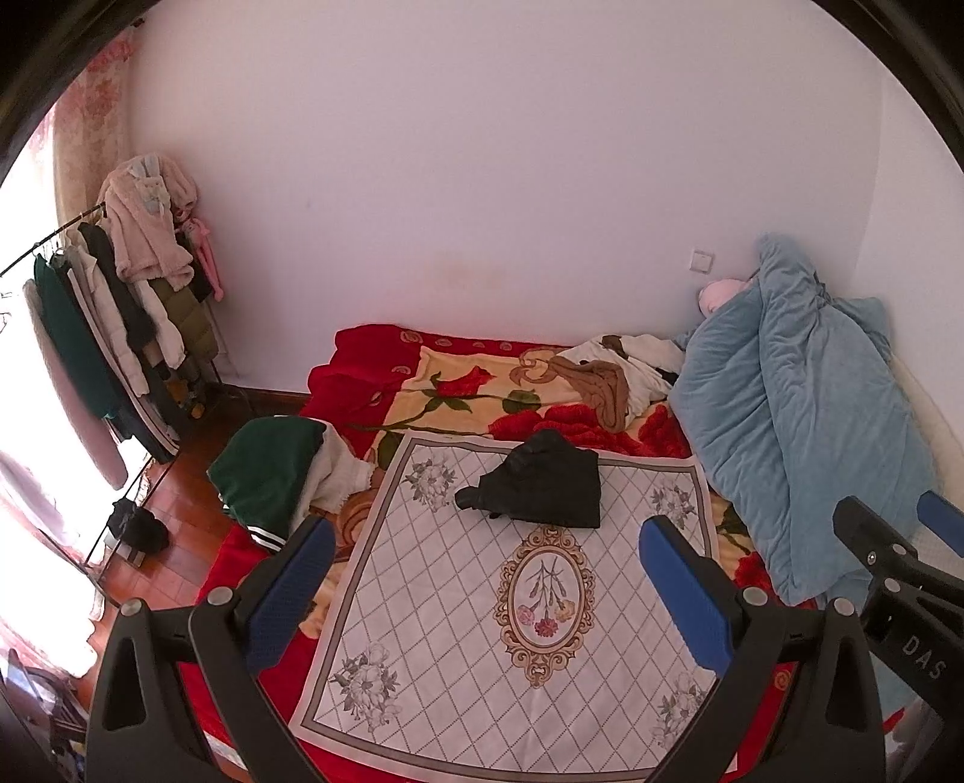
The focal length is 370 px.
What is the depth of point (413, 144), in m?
0.948
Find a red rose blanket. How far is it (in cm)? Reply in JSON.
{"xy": [458, 392], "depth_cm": 114.9}
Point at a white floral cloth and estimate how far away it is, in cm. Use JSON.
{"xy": [482, 633], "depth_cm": 65.3}
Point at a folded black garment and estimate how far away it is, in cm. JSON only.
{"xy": [543, 485], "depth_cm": 85.5}
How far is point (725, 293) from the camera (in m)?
1.047
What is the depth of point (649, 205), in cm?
100.4
